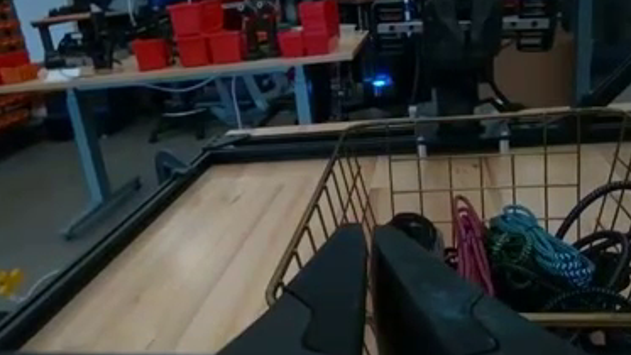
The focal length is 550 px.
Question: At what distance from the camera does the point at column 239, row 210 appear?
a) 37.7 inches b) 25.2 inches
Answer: b)

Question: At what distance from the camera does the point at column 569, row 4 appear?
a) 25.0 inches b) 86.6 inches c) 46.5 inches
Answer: b)

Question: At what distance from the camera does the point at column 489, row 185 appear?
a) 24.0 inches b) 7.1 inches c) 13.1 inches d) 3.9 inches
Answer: a)

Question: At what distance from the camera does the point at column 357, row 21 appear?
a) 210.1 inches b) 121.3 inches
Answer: b)

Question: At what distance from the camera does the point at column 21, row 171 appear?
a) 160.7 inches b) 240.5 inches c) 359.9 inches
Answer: a)

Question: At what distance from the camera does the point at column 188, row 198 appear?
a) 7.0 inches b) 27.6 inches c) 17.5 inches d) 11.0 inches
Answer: b)

